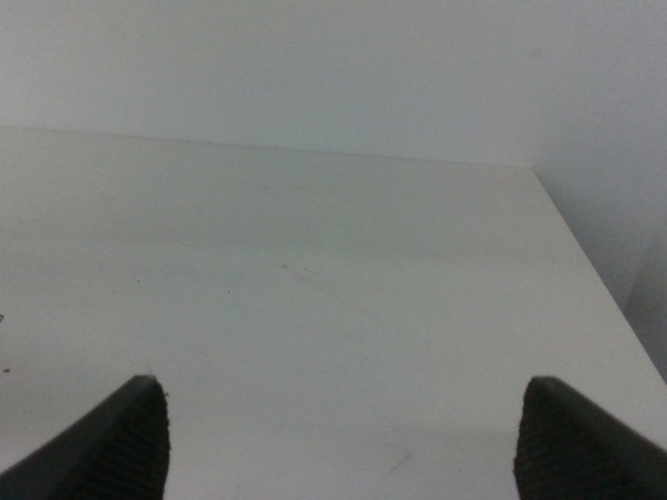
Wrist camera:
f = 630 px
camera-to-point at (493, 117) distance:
649 mm
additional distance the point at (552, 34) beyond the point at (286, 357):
224 mm
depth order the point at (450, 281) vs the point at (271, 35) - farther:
the point at (271, 35)
